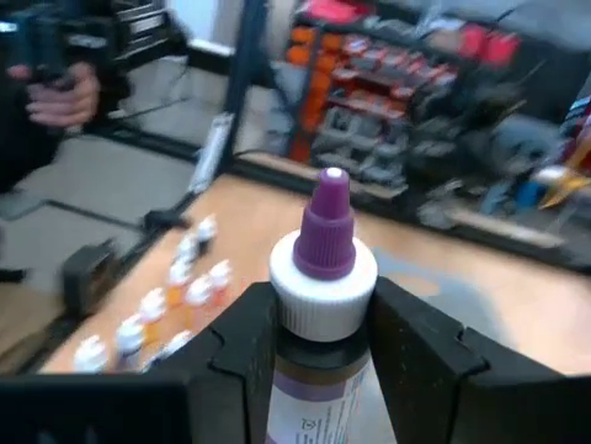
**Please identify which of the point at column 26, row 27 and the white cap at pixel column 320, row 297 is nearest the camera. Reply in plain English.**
It looks like the white cap at pixel column 320, row 297 is nearer.

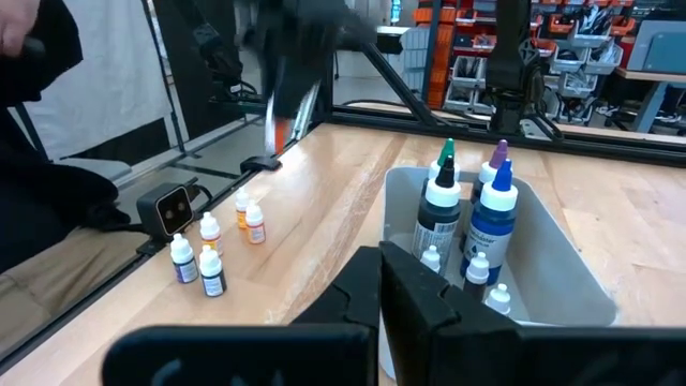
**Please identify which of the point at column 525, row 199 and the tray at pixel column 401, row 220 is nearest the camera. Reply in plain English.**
It looks like the point at column 525, row 199 is nearer.

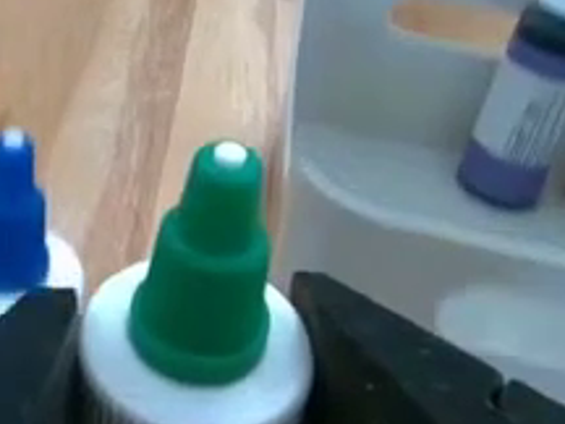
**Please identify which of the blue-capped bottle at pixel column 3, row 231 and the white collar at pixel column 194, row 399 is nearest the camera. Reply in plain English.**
It looks like the white collar is nearer.

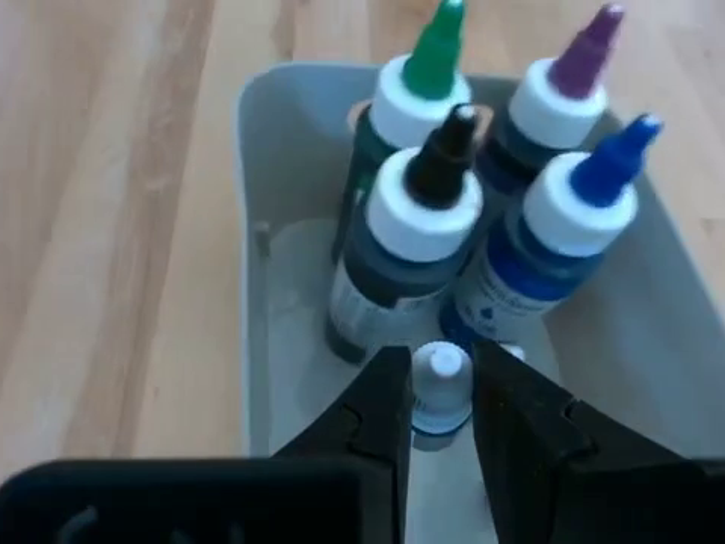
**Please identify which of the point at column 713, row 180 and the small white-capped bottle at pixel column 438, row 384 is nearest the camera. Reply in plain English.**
It looks like the small white-capped bottle at pixel column 438, row 384 is nearer.

